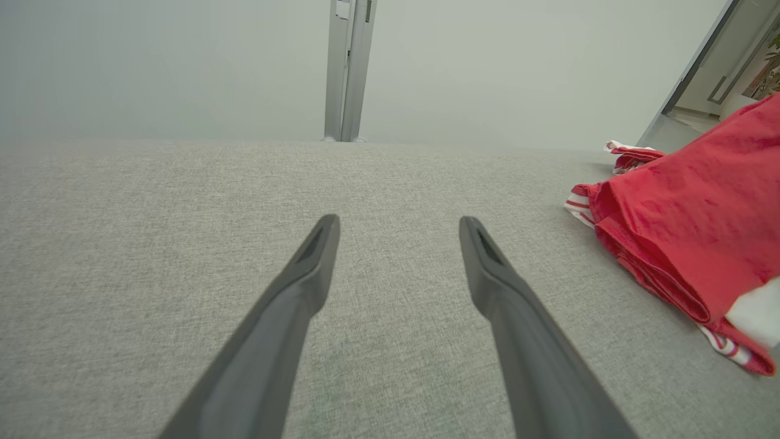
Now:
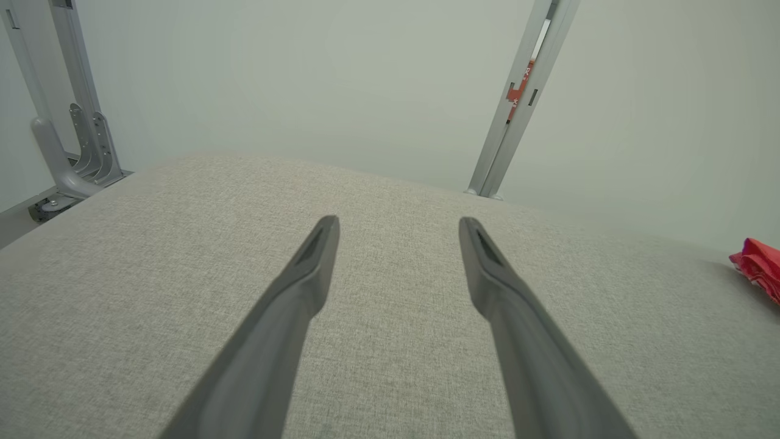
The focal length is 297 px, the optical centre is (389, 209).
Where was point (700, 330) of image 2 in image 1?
[568, 245]
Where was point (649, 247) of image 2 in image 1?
[506, 162]
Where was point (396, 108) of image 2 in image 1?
[196, 44]
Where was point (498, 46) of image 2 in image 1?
out of view
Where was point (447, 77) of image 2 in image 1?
out of view
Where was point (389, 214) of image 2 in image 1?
[138, 194]
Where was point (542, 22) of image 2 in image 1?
out of view
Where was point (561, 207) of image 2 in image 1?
[427, 138]
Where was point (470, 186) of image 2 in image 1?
[327, 133]
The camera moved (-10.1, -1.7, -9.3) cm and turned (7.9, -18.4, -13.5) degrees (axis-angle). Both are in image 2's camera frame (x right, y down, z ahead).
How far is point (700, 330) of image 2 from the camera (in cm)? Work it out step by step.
Match in image 1: (568, 245)
Lens distortion: too large to triangulate
Depth by eye ≈ 26.8 cm
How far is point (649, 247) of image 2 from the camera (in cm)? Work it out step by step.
Match in image 1: (506, 162)
Lens distortion: too large to triangulate
Depth by eye ≈ 40.4 cm
